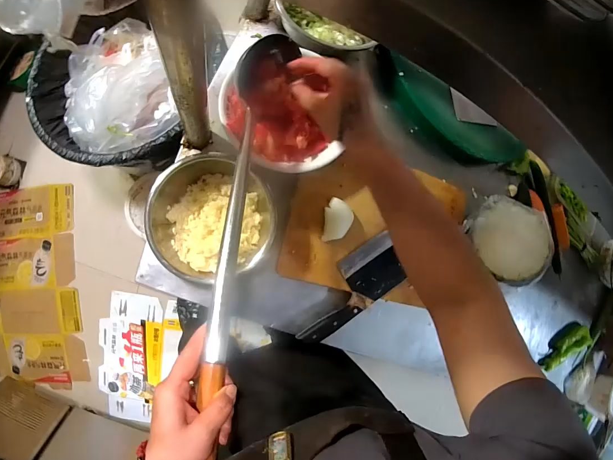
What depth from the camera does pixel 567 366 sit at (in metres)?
0.77

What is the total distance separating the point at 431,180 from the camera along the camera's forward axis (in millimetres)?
608

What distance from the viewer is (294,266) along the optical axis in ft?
1.80

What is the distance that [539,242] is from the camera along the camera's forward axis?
1.742ft

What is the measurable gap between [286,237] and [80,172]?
3.726 ft

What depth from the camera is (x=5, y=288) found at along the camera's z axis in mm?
1074

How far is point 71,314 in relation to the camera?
46.84 inches

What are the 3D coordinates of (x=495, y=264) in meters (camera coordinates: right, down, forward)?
(0.343, 0.051, 0.555)

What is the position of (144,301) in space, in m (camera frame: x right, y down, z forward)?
(-0.665, 0.278, 1.285)

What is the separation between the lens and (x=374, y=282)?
569 millimetres

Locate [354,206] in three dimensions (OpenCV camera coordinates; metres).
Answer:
(0.080, -0.039, 0.570)

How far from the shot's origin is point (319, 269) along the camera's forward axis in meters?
0.55

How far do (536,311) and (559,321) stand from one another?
0.395 feet

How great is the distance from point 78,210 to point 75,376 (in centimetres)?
74.8

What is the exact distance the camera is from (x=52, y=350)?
116.9 cm
